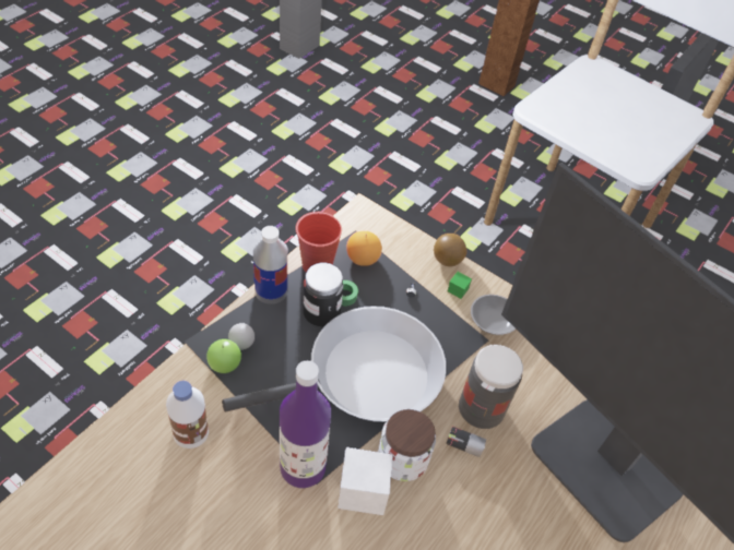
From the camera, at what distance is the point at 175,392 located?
3.803ft

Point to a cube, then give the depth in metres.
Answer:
[459,285], 1.490 metres

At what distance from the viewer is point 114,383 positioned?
1998mm

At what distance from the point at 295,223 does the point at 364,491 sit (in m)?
1.383

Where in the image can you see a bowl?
(490, 314)

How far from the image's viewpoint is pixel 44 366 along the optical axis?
79.21 inches

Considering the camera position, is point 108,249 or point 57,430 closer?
point 57,430

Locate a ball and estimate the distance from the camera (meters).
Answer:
(241, 335), 1.354 meters

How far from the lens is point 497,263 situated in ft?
7.838

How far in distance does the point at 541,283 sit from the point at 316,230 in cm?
48.6

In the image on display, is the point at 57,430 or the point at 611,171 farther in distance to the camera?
the point at 611,171

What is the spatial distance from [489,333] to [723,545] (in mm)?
511

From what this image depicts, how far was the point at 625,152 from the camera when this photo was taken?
2.067 metres

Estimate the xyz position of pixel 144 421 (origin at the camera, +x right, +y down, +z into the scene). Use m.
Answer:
(-0.381, 0.252, 1.280)

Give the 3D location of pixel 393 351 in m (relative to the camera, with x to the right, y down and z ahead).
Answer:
(0.050, 0.144, 1.410)

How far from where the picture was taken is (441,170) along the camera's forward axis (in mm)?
2640

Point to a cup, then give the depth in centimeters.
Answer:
(318,234), 151.4 centimeters

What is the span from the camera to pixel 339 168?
2.603 meters

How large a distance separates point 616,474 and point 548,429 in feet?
0.424

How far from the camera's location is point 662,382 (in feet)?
3.596

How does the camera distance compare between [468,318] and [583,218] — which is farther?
[468,318]
